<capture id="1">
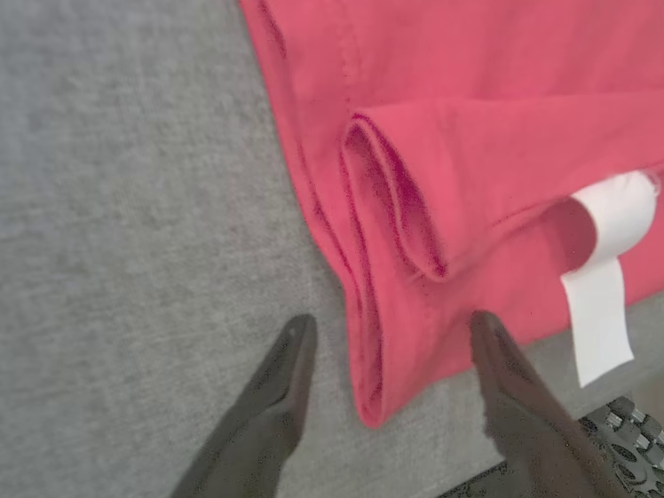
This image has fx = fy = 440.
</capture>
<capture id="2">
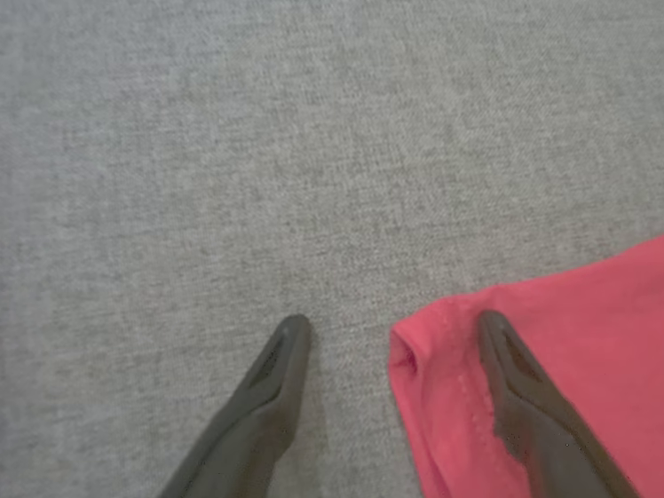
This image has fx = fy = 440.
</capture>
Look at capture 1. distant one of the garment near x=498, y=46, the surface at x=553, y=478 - The garment near x=498, y=46.
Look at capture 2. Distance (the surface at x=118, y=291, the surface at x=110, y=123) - 0.043m.
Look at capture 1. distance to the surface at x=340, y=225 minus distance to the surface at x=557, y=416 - 0.025m.
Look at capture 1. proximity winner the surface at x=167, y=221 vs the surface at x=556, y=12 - The surface at x=167, y=221.
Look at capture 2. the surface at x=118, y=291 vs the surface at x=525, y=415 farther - The surface at x=118, y=291.
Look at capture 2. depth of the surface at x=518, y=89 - 0.121m.
